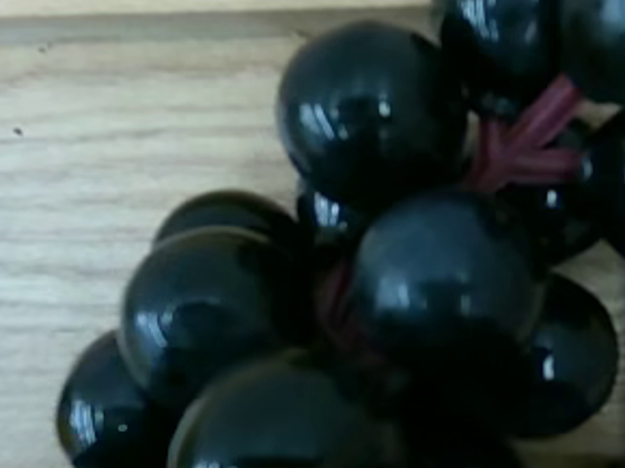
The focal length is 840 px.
**Question:** distance from camera to the point at column 451, row 134? Use a full sentence.
**Answer:** In this image, the depth of the point at column 451, row 134 is roughly 0.088 m.

**Question:** I want to know how far the point at column 216, row 264 is from the camera. Use a full sentence.
**Answer:** The camera is separated from the point at column 216, row 264 by 0.088 m.

**Question:** Give me the depth of the point at column 31, row 311. Use a full sentence.
**Answer:** The photo places the point at column 31, row 311 at a depth of 0.137 m.

**Question:** So how far away from us is the point at column 572, row 453 in this picture? Use a full sentence.
**Answer:** From the viewpoint of this photo, the point at column 572, row 453 is 0.117 m away.

